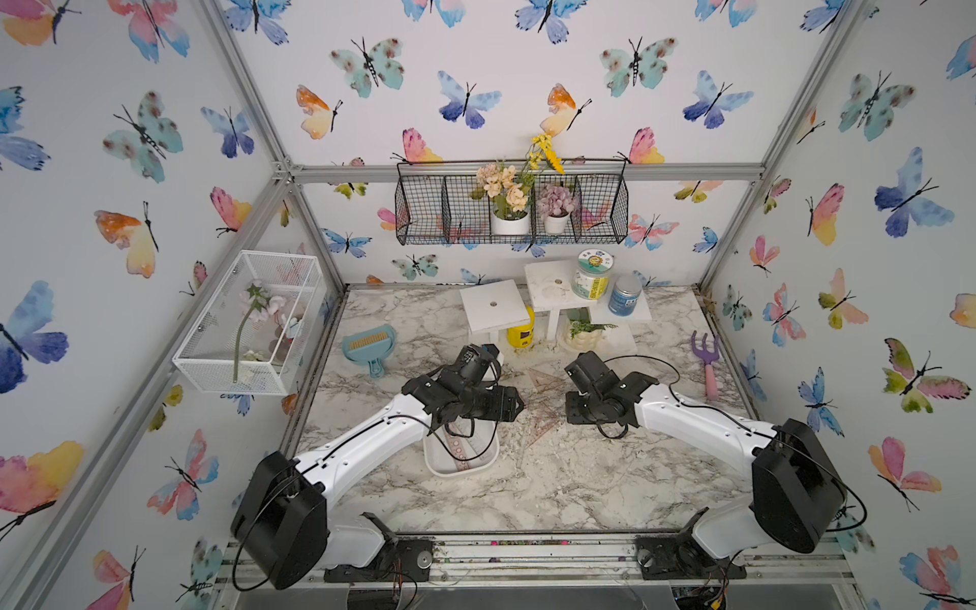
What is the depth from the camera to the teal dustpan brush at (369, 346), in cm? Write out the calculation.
Edges: (343, 353), (395, 339)
True size ≈ 14.3 cm
Size in pixels = √((395 - 343)² + (353 - 339)²) = 54 px
Focal length ≈ 380 px
Distance = focal length × true size / size in pixels = 380 × 14.3 / 54 = 100.6 cm
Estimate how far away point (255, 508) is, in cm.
42.6
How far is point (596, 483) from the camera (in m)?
0.854
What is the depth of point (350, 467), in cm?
45.8
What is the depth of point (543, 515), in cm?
81.2
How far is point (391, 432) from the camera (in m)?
0.515
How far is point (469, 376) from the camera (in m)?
0.647
